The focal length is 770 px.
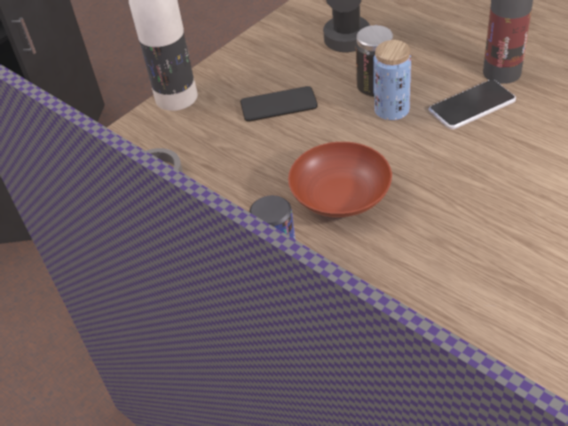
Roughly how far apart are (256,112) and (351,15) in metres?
0.301

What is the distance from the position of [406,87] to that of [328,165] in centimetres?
21.3

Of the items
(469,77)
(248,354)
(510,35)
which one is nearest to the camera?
(248,354)

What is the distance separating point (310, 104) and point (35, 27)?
4.018 ft

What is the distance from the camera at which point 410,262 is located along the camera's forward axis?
1.240 meters

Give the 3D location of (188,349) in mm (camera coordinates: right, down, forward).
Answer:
(-159, 227, 1279)

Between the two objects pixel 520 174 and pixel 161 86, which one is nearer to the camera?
pixel 520 174

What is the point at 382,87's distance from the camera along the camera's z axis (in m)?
1.428

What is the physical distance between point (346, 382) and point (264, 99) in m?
0.769

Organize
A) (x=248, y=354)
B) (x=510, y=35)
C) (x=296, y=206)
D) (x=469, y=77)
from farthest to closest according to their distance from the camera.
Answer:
1. (x=469, y=77)
2. (x=510, y=35)
3. (x=296, y=206)
4. (x=248, y=354)

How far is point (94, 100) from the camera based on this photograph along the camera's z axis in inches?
111.72

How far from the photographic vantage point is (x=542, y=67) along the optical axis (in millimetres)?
1554

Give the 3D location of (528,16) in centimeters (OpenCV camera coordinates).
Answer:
(45.5, -36.6, 143.1)

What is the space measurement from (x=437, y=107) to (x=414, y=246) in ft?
1.151

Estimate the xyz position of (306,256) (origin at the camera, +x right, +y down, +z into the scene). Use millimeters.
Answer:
(24, 46, 822)

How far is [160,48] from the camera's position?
1.459m

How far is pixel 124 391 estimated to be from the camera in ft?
6.015

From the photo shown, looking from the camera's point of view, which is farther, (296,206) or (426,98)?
(426,98)

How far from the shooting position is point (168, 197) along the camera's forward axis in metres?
0.953

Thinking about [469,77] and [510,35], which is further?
[469,77]

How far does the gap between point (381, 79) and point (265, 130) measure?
0.245m

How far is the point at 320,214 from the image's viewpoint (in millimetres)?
1287

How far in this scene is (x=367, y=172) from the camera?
1373mm
